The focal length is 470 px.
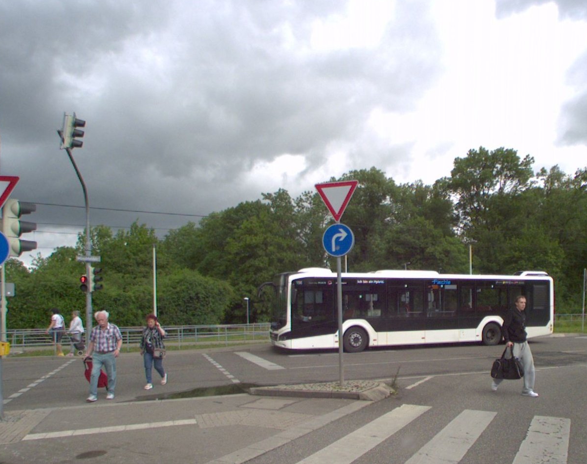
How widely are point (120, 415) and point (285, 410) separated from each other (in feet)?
7.83

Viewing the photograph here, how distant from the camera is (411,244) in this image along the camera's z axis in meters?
45.9

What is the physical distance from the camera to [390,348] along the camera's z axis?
17.5 metres

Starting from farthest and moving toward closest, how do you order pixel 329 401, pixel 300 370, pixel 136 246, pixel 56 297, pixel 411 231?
pixel 136 246
pixel 411 231
pixel 56 297
pixel 300 370
pixel 329 401

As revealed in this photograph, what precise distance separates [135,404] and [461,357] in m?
9.76

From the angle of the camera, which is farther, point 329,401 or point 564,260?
point 564,260

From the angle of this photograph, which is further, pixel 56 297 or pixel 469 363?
pixel 56 297

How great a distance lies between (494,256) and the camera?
209 feet

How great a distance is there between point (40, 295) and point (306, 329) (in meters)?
22.8

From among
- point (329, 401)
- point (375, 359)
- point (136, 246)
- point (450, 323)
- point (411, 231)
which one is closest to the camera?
point (329, 401)

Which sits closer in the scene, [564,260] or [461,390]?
[461,390]

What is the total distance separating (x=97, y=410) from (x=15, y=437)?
5.33 ft

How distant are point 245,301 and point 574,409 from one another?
53.2 m

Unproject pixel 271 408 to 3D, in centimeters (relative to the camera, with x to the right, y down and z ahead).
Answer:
(-32, 271, 715)

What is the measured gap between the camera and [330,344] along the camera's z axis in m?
16.4

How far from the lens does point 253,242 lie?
6001 centimetres

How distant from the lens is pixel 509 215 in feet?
244

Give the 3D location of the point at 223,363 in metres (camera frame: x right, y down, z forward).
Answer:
(-2.00, 3.84, 13.95)

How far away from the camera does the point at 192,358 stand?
1585 cm

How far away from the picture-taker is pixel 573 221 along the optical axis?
209 ft

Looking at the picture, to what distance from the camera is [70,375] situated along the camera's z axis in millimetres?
12498

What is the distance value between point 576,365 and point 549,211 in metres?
58.5

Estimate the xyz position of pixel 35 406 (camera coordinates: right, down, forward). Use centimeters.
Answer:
(-426, 292, 823)
